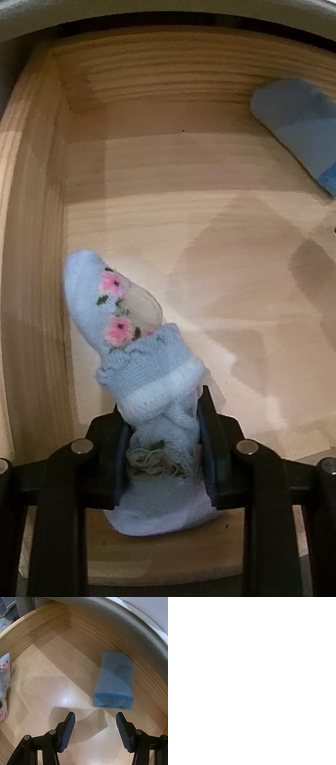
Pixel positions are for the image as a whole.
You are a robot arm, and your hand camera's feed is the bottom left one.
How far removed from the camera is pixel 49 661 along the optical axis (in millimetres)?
164

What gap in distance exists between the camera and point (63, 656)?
171 millimetres

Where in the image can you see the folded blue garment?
(115, 680)

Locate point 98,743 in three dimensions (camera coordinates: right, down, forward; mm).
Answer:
(22, 104, 130)

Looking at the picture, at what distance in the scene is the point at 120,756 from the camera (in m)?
0.12

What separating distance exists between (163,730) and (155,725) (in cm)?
4.5

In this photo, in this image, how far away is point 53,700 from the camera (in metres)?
0.14

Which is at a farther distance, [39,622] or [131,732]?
[39,622]

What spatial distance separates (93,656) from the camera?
0.18 meters

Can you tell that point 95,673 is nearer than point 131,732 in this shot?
No

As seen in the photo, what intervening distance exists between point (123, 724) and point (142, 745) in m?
0.04

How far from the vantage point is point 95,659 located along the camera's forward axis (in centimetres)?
17.7

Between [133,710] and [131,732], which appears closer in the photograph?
[131,732]

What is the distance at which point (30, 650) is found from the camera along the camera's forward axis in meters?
0.17

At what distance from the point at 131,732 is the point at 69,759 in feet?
0.40

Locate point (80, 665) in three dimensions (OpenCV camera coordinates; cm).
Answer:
(-0.6, -2.8, 16.9)

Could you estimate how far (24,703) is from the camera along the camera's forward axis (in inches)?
5.28

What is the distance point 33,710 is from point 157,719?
0.845 ft
